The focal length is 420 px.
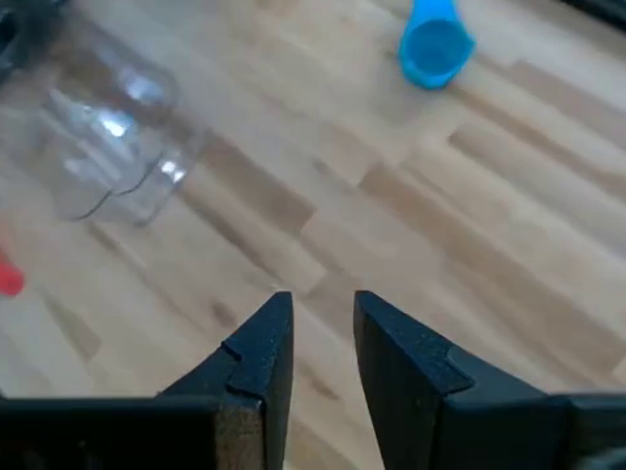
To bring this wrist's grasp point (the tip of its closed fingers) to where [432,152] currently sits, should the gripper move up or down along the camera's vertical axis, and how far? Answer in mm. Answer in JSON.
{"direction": "up", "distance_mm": 105}

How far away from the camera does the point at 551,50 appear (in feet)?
1.445

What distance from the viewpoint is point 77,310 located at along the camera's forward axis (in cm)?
48.1

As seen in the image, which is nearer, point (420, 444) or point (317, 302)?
point (420, 444)

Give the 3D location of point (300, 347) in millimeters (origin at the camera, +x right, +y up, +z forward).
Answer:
(-13, -117, 437)

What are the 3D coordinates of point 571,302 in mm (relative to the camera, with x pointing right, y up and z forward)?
(241, -63, 407)

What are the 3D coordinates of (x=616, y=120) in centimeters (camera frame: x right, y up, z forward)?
(29.1, 11.0, 42.2)

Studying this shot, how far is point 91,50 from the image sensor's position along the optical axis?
0.529m

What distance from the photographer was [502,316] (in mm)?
414

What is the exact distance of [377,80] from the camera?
465 mm

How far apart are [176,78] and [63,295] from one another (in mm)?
295

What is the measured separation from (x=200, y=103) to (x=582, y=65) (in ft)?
1.332

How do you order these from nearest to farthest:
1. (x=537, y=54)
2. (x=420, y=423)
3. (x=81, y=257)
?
(x=420, y=423), (x=537, y=54), (x=81, y=257)

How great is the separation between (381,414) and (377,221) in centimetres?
36.5

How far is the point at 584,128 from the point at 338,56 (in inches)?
10.24

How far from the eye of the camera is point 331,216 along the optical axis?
452 mm

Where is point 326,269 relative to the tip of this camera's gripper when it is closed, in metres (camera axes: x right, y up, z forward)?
(0.010, -0.017, 0.335)

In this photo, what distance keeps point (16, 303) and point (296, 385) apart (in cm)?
36.1

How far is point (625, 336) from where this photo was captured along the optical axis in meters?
0.397

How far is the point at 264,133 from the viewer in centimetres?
47.7

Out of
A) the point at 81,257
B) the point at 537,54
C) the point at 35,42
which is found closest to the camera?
the point at 537,54

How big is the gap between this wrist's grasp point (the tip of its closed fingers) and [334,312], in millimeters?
334

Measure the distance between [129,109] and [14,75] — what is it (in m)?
0.188

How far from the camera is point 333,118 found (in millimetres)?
467

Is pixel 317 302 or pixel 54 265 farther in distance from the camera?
pixel 54 265

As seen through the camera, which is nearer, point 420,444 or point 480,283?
point 420,444

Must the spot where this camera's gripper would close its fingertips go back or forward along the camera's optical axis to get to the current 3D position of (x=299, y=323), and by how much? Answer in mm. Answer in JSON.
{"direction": "forward", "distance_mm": 332}
